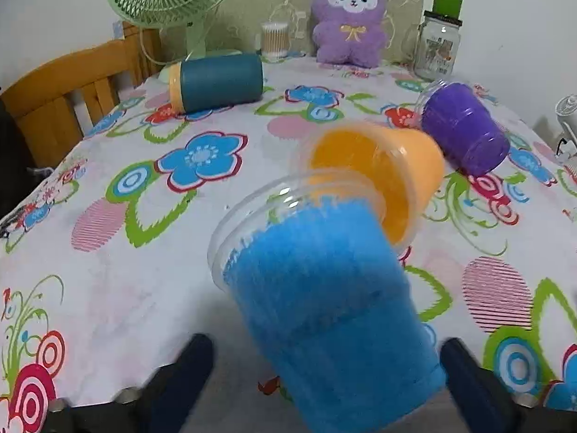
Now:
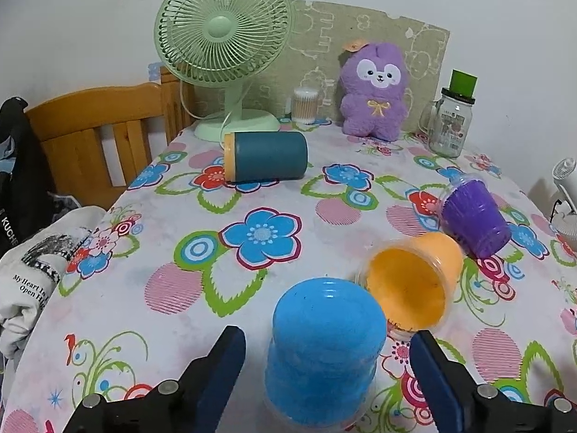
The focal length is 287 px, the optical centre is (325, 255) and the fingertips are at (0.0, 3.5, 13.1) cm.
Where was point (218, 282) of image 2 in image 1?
[142, 210]
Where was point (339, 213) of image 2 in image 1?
[294, 129]
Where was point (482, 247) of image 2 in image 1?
[473, 158]
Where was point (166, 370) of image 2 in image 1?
[75, 313]
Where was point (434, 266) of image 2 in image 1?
[394, 157]
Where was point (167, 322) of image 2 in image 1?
[85, 260]
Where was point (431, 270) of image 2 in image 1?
[390, 163]
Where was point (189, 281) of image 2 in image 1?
[115, 214]
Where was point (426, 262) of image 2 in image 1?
[383, 151]
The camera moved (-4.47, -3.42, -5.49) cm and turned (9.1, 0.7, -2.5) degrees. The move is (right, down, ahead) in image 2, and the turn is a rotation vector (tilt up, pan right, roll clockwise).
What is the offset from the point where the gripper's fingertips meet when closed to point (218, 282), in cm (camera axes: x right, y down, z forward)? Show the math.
Same point in image 1: (142, 210)
Lens distortion: too large to triangulate
Depth by eye ~ 23.7 cm
Right of the camera ~ -9.3 cm
Down from the camera ~ 2.3 cm
Offset = (right, down, depth) - fingertips = (-9.3, 2.3, 23.7) - (0.0, 3.5, 13.1) = (-9.3, -1.2, 10.6) cm
Between the fingers? no
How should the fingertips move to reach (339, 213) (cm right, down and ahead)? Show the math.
Same point in image 1: (294, 129)
Lens distortion: small
Without the rotation = (294, 129) rotated by (-9.1, -0.7, 2.5) degrees = (296, 179)
Parallax in x = 296 - 339 = -43 px
Pixels from centre = 296 - 325 = -29 px
Depth = (focal length * move right - pixels from centre * move ahead) / parallax = (287 * (-4.47) - (-29) * (-5.49)) / (-43) = (-1282.89 - 159.21) / (-43) = -1442.1 / (-43) = 33.5 cm
Right of the camera = (x - centre x) * depth / focal length = (339 - 325) * 33.5 / 287 = 1.6 cm
Down from the camera = (y - centre y) * depth / focal length = (213 - 255) * 33.5 / 287 = -4.9 cm
Offset = (right, down, depth) - fingertips = (1.6, -4.9, 33.5) - (0.0, 3.5, 13.1) = (1.6, -8.4, 20.4) cm
Between the fingers? no
